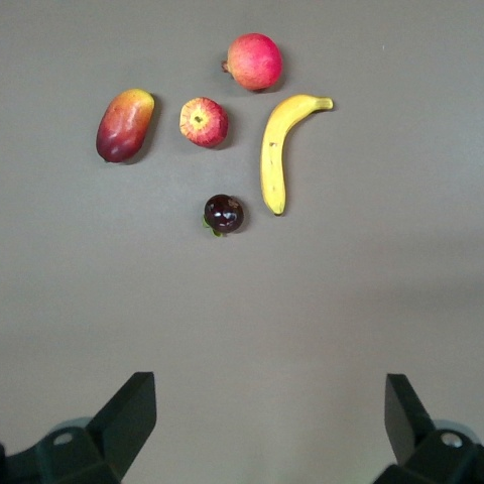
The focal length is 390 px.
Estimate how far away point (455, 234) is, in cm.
61.6
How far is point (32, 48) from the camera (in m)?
0.63
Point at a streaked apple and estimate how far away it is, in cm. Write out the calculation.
Location: (203, 116)
Edges: (179, 122), (228, 122)
Apparent span = 228 - 179 = 49 px
True span: about 6.9 cm
Distance from the camera = focal length * true span / apparent span = 390 * 6.9 / 49 = 54.9 cm
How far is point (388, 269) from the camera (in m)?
0.63
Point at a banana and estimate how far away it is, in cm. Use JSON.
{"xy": [296, 106], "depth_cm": 58.1}
